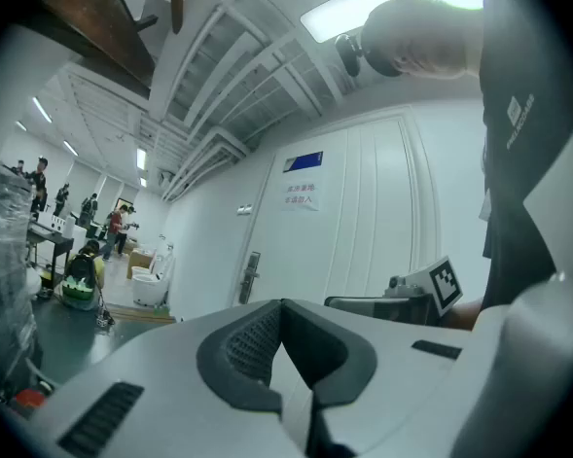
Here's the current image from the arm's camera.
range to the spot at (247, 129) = 1.548 metres
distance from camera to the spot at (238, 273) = 0.970 metres
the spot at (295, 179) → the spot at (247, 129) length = 1.200 metres
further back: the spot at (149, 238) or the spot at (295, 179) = the spot at (149, 238)
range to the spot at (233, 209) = 1.390 metres
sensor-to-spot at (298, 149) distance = 1.022 metres
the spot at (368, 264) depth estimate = 0.559 metres
